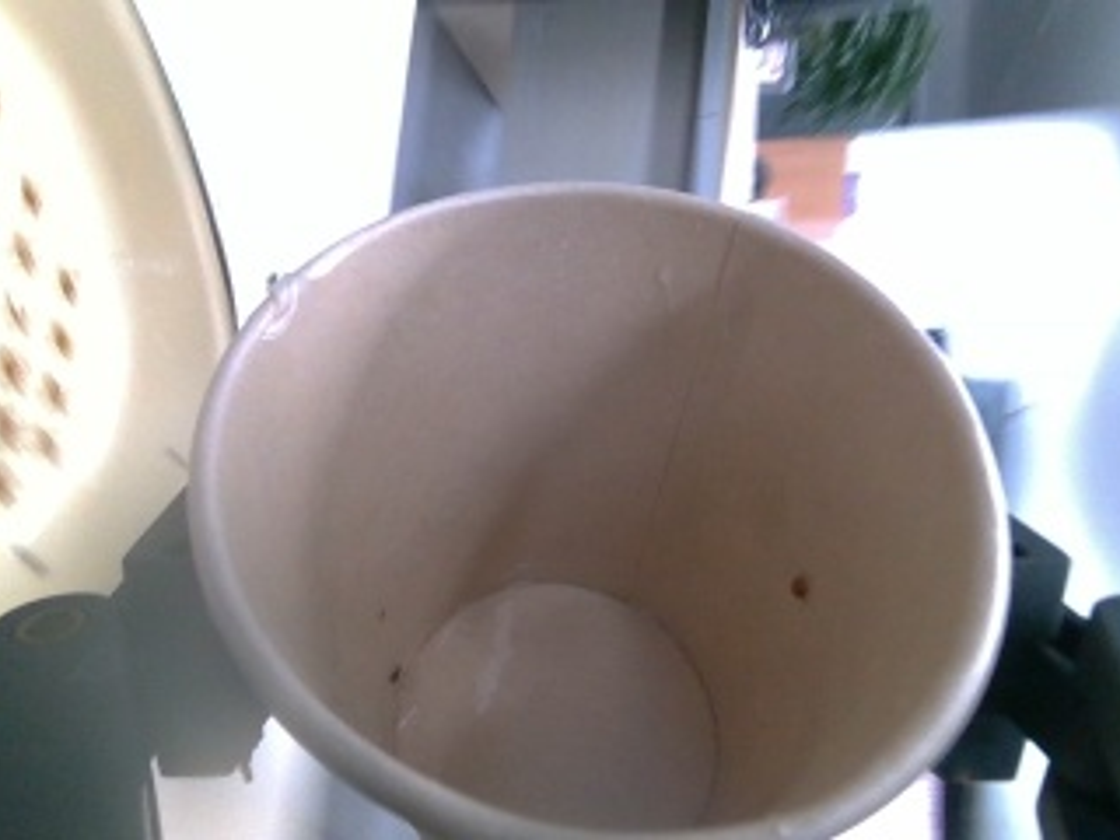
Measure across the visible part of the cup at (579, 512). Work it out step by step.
True size ≈ 6.8 cm
Opposite edges: (190, 512), (1002, 512)
Size in the image = 1002 - 190 = 812 px
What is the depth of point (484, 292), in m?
0.09
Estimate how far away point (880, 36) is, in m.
3.41
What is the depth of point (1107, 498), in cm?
245.3
